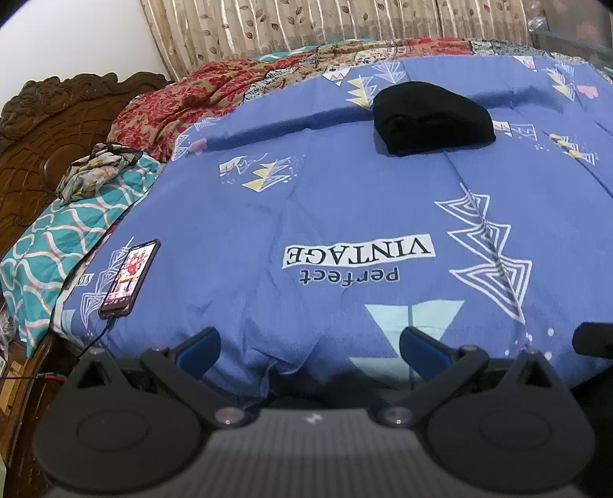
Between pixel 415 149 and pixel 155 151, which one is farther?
pixel 155 151

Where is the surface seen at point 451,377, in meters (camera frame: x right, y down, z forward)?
(0.040, 0.033, 0.073)

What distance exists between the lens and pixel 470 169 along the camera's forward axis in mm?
352

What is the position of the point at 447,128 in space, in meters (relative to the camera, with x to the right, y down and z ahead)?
(0.203, -0.210, 0.372)

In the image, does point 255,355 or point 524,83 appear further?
point 524,83

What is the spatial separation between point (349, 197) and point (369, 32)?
118.2 cm

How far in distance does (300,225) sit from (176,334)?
203 millimetres

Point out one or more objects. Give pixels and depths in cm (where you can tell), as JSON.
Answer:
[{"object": "dark carved wooden headboard", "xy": [46, 126]}, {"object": "black pants", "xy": [433, 113], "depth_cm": 36.4}, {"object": "small crumpled cloth", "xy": [95, 172], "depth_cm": 54.6}, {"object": "phone", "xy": [130, 276], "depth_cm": 39.4}, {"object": "blue bedsheet", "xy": [345, 191], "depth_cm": 39.8}, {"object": "red flowery blanket", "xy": [191, 100], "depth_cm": 81.6}]

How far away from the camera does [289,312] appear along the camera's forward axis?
0.269 metres

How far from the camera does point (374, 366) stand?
0.222 m

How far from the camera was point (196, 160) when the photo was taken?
710 mm

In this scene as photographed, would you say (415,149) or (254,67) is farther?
(254,67)

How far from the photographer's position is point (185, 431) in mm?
51

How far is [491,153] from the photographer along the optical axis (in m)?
0.366

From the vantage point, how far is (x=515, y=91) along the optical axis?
0.469 meters

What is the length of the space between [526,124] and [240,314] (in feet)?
2.106

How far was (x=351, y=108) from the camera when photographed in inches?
22.98

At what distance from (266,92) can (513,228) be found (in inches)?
30.00
